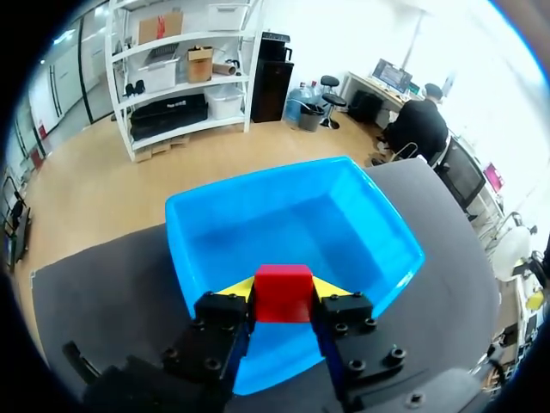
The box @ (344, 216): less than 20 cm from camera? (yes/no)
No
What distance separates the red cube @ (283, 293) from the camera?
9.2 cm
Could you figure out which of the surface at (192, 208) and the surface at (236, 277) is farther away?
The surface at (236, 277)
Looking at this photo, what's the depth of the surface at (173, 174)?
112.1 cm
the surface at (158, 235) or the surface at (143, 189) nearer to camera
The surface at (158, 235)
Is the gap between the camera and the surface at (238, 101) smaller than 67 cm? (yes/no)
No
Give the depth of the surface at (144, 289) relative to the camera.
14.7 cm
How much is the distance from the box @ (344, 216) to the surface at (192, 208)?
20.0 cm
